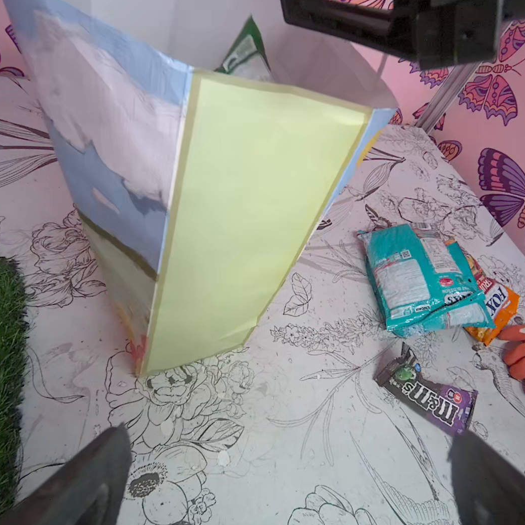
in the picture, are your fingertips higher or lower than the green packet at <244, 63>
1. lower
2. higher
1
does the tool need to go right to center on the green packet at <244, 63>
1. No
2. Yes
1
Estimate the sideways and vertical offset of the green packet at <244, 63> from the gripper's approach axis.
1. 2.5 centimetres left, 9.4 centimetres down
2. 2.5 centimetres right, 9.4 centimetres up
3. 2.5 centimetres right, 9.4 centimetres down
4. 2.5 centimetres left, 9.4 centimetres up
4
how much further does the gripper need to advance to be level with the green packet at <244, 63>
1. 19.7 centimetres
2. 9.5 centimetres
1
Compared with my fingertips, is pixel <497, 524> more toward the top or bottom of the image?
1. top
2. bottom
2
